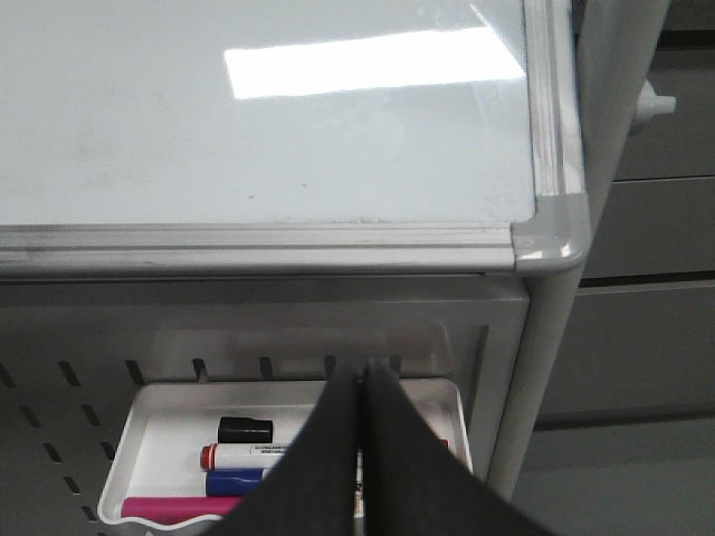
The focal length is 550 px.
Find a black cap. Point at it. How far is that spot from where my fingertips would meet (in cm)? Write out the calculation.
Where the fingertips would meet: pixel (365, 404), depth ≈ 11.7 cm
Black cap: pixel (247, 429), depth ≈ 33.6 cm
Forward = object depth - fingertip depth = 33.6 - 11.7 = 21.9 cm
Right of the fingertips ≈ -7.1 cm
Down from the fingertips ≈ 7.4 cm
Distance = √(forward² + right² + down²) = √(21.9² + (-7.1)² + 7.4²) = 24.2 cm
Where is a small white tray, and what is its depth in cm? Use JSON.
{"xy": [129, 441], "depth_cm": 32.0}
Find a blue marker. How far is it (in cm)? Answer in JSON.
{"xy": [236, 481], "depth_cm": 31.1}
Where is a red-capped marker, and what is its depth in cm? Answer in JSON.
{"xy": [251, 453], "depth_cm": 32.6}
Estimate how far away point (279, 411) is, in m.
0.35
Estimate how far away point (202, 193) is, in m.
0.23
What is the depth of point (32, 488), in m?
0.42
